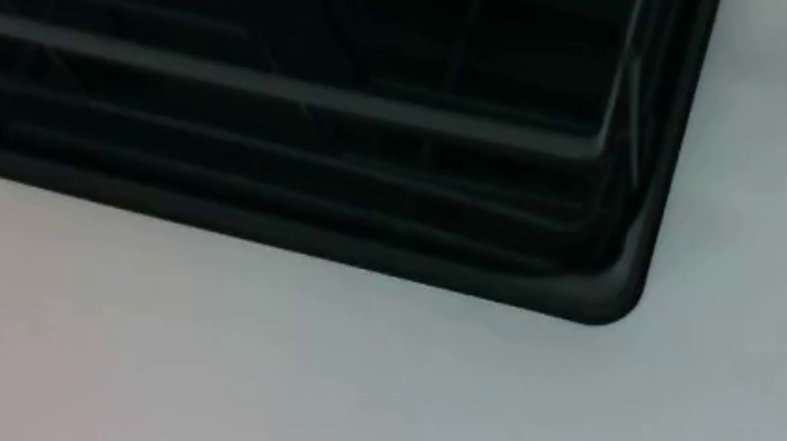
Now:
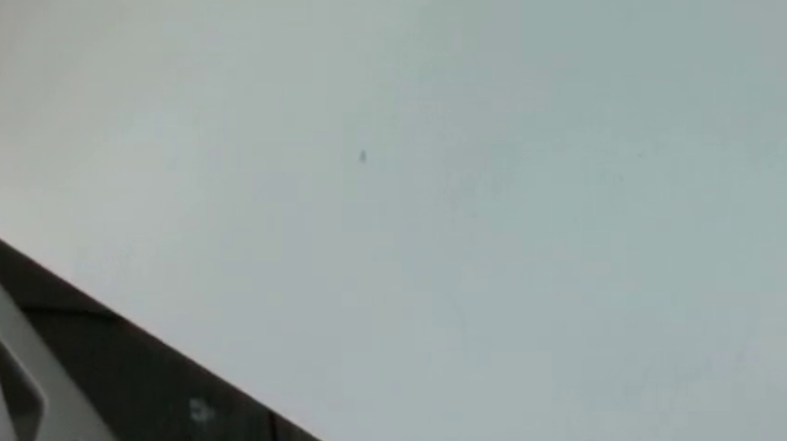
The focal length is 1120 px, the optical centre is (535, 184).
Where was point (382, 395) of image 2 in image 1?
out of view
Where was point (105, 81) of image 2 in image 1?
out of view
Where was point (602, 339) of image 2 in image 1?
out of view
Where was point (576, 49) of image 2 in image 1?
[36, 412]
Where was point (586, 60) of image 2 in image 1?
[47, 422]
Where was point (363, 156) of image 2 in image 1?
out of view
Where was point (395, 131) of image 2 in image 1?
out of view
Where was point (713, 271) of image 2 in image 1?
out of view
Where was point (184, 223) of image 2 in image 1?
out of view
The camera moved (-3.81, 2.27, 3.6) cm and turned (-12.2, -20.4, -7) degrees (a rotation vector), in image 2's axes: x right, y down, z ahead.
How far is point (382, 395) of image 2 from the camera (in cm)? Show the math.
In image 1: out of view, so can't triangulate
Estimated depth: about 37.0 cm
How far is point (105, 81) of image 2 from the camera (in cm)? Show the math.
In image 1: out of view, so can't triangulate
Estimated depth: about 42.7 cm
